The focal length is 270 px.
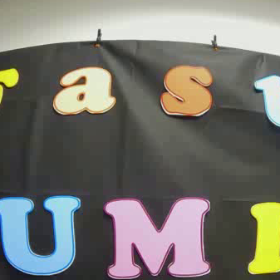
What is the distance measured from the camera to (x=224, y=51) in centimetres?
103.6

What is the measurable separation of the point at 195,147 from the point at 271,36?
0.802m

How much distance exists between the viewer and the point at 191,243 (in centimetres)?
79.1

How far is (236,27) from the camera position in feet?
3.685

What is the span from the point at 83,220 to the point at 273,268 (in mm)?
698

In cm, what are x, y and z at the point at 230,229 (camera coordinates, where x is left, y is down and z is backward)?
(-29.9, 33.5, -80.7)

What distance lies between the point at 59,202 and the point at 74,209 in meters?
0.060

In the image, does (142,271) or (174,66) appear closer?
(142,271)

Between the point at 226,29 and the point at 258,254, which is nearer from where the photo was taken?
the point at 258,254

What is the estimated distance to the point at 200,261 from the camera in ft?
2.533

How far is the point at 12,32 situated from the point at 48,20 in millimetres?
194

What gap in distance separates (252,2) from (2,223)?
1659 mm

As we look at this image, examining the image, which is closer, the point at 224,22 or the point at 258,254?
the point at 258,254

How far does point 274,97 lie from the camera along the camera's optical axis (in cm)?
97.4

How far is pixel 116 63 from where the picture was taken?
39.65 inches

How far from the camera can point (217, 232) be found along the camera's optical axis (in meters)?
0.803

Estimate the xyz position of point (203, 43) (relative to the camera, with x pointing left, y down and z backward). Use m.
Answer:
(-0.245, -0.495, -1.076)

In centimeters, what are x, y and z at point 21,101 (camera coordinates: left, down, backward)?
(46.2, -19.2, -96.0)

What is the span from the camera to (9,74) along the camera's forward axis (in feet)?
3.303

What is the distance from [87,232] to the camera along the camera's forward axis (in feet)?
2.657

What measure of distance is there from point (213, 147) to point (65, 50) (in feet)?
2.473
